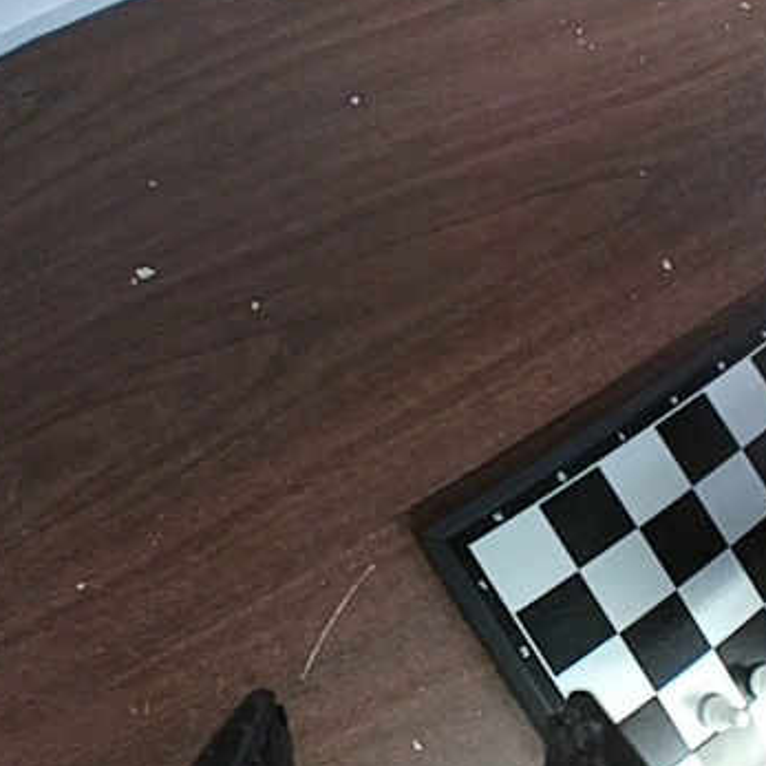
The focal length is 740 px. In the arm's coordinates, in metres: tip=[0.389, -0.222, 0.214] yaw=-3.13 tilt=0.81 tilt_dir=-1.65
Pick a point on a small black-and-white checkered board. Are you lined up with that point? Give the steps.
Small black-and-white checkered board: at (641, 568)
Going straight down, the gripper lands at: (372, 663)
Gap right in the image: about 0.109 m
Gap up in the image: about 0.037 m
Image right, in the arm's axes = (cos(yaw), sin(yaw)) = (cos(-3.13), sin(-3.13)) = (-1.000, -0.012)
Image up, in the arm's axes = (-sin(yaw), cos(yaw)) = (0.012, -1.000)
Move = gap right * image right + gap up * image up = 0.109 * (-1.000, -0.012) + 0.037 * (0.012, -1.000) = (-0.109, -0.038) m
New position = tip + move = (0.389, -0.222) + (-0.109, -0.038) = (0.280, -0.260) m
Length of the move = sqrt((-0.109)^2 + (-0.038)^2) = 0.115 m
Lined up (within 0.02 m)? 0.115 >= 0.02, so no
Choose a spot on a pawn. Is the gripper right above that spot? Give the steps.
Pawn: at (718, 711)
Going straight down, the gripper lands at: (372, 663)
Gap right in the image: about 0.144 m
Gap up in the image: about -0.028 m
Image right, in the arm's axes = (cos(yaw), sin(yaw)) = (cos(-3.13), sin(-3.13)) = (-1.000, -0.012)
Image up, in the arm's axes = (-sin(yaw), cos(yaw)) = (0.012, -1.000)
Move = gap right * image right + gap up * image up = 0.144 * (-1.000, -0.012) + (-0.028) * (0.012, -1.000) = (-0.144, 0.026) m
New position = tip + move = (0.389, -0.222) + (-0.144, 0.026) = (0.245, -0.196) m
Length of the move = sqrt((-0.144)^2 + 0.026^2) = 0.146 m
Lined up (within 0.02 m)? 0.146 >= 0.02, so no
